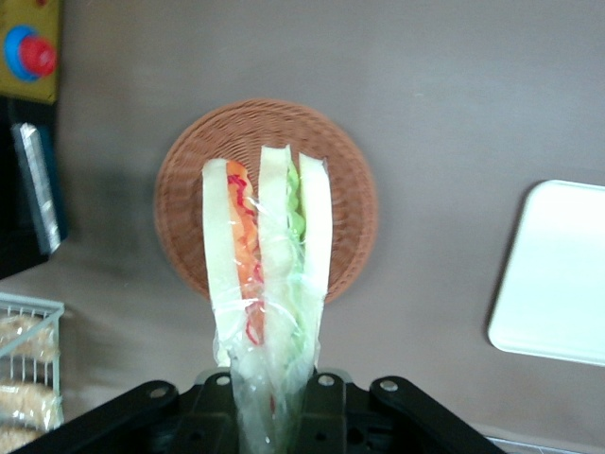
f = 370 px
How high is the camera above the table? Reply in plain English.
The camera is at 52.1 centimeters.
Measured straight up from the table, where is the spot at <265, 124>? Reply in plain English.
It's 1.9 centimeters up.
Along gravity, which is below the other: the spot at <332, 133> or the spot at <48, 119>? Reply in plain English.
The spot at <48, 119> is lower.
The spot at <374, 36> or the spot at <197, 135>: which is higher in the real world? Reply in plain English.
The spot at <197, 135> is higher.
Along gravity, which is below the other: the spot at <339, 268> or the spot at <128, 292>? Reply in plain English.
The spot at <128, 292> is lower.
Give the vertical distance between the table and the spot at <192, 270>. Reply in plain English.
Its height is 3.9 centimeters.
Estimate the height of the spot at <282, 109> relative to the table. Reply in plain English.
It's 3.7 centimeters up.
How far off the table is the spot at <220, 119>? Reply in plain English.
It's 3.6 centimeters up.
